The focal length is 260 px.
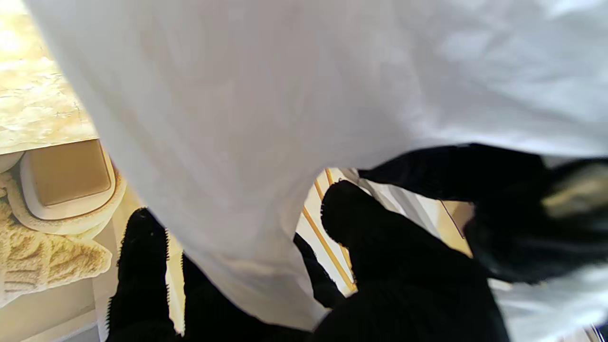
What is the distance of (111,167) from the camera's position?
15.36 inches

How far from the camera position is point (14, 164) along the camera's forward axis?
0.329 m

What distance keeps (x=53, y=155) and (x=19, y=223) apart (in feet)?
0.328

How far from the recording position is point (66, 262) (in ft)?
1.018

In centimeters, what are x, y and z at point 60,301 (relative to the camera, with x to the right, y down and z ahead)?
(-26.7, 15.2, 29.3)

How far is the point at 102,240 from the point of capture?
0.339 m

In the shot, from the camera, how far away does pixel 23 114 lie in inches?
11.35

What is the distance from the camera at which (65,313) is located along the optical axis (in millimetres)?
291

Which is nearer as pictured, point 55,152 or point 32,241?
point 32,241

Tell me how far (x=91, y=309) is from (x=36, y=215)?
13.5 cm

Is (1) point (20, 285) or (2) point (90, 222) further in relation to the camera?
(2) point (90, 222)

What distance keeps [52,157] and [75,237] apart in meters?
0.121

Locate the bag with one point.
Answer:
[285,94]

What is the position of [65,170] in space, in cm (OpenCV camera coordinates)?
(-31.4, 0.2, 35.5)

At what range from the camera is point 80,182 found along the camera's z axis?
14.15 inches

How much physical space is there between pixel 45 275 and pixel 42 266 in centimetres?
1.2

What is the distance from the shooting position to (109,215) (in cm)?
35.8
